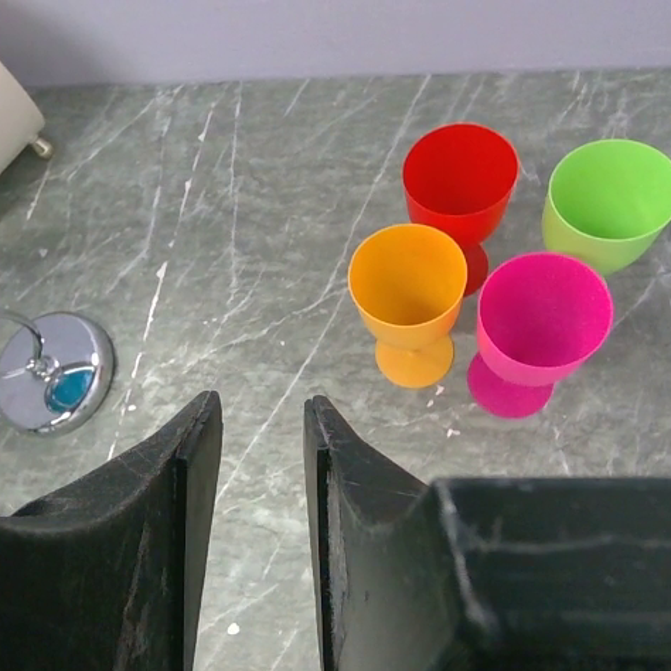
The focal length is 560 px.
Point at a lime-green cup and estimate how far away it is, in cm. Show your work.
Pixel: (617, 190)
Opposite edges: (551, 176), (664, 227)
Apparent size = √((664 - 551)² + (227 - 176)²) = 124 px
Actual size ≈ 8.7 cm
Distance = focal length · actual size / apparent size = 560 · 8.7 / 124 = 39.3 cm
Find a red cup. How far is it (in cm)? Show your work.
Pixel: (460, 170)
Opposite edges: (405, 189), (502, 219)
Apparent size = √((502 - 405)² + (219 - 189)²) = 102 px
Actual size ≈ 7.8 cm
Distance = focal length · actual size / apparent size = 560 · 7.8 / 102 = 42.8 cm
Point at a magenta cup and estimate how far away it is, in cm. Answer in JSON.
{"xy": [545, 305], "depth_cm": 41.5}
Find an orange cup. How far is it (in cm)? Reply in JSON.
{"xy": [406, 269], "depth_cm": 44.7}
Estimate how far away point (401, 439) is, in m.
0.519
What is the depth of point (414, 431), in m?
0.519
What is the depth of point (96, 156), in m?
0.748
